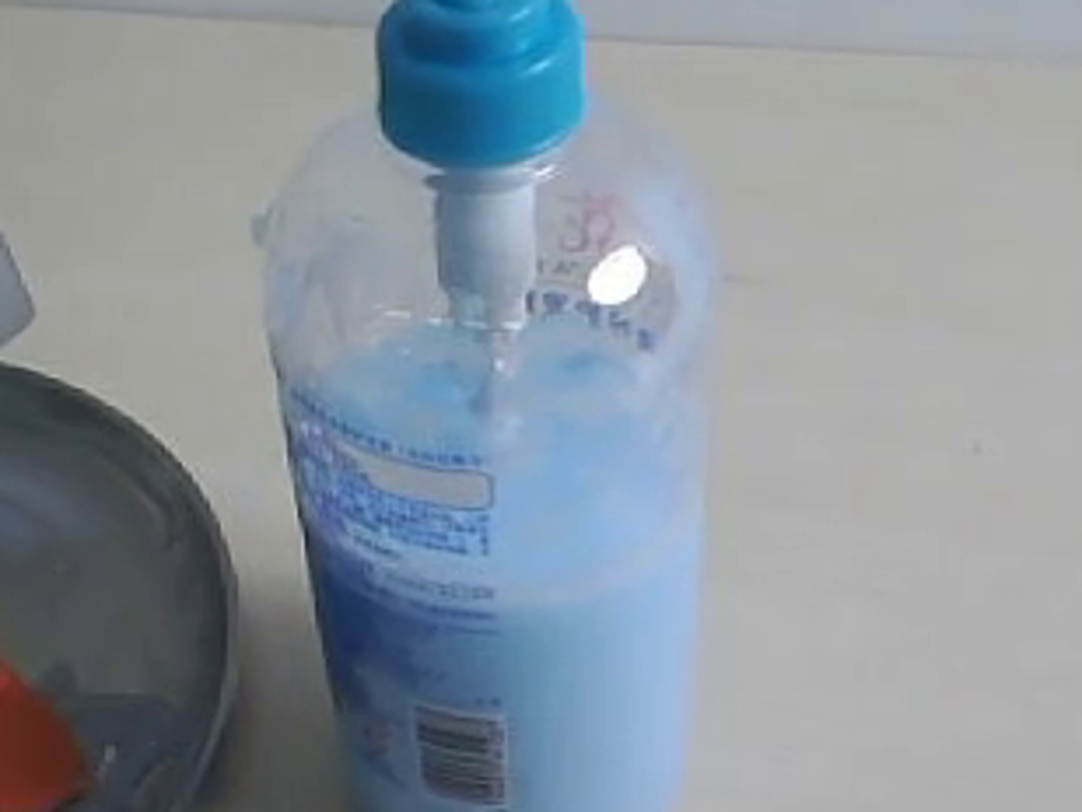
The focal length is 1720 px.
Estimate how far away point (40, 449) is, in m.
0.518
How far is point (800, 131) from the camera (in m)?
0.617
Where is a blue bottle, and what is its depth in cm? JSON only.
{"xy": [491, 540], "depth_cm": 31.8}
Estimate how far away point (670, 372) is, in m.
0.314
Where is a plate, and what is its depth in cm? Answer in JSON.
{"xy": [131, 554], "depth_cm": 49.1}
